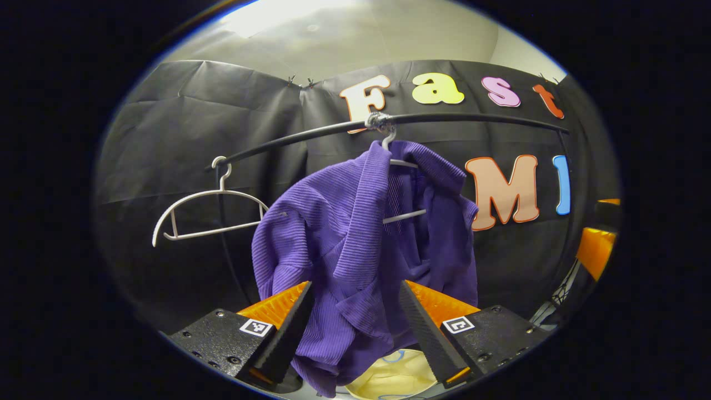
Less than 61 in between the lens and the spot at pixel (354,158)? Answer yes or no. Yes.
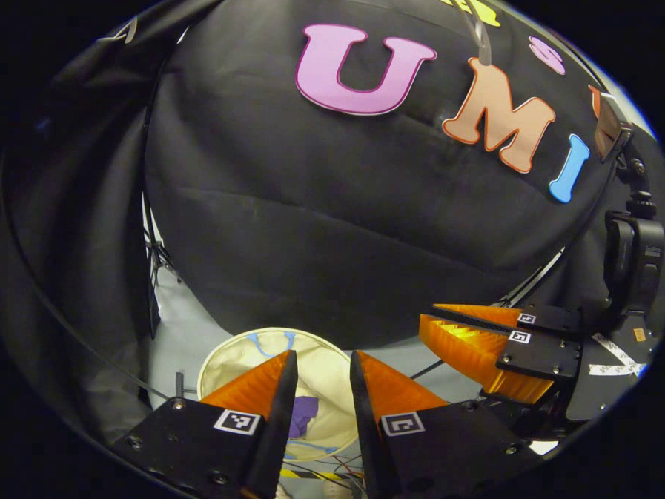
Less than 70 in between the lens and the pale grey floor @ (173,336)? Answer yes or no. Yes.
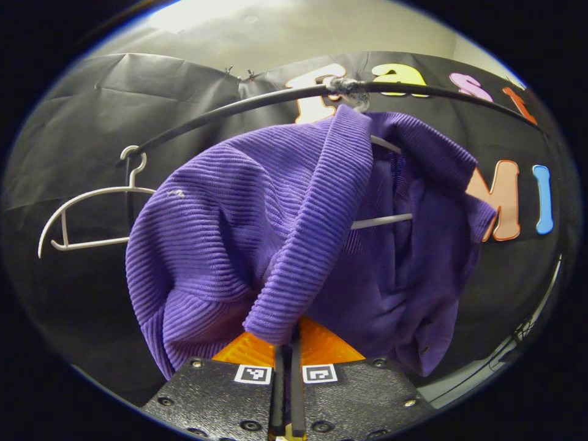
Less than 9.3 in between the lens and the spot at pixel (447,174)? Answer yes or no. Yes.
